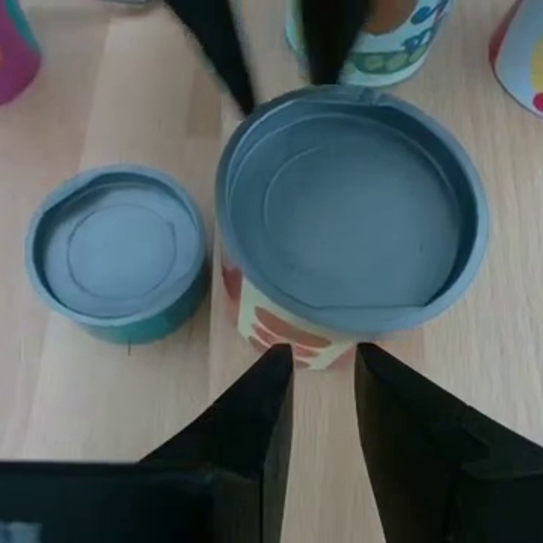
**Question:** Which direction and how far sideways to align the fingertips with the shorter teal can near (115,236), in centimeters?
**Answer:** 7.2 cm to the left

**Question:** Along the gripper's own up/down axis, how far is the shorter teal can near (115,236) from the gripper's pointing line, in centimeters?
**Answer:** 0.6 cm up

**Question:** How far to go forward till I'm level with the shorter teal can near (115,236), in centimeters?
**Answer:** 8.5 cm

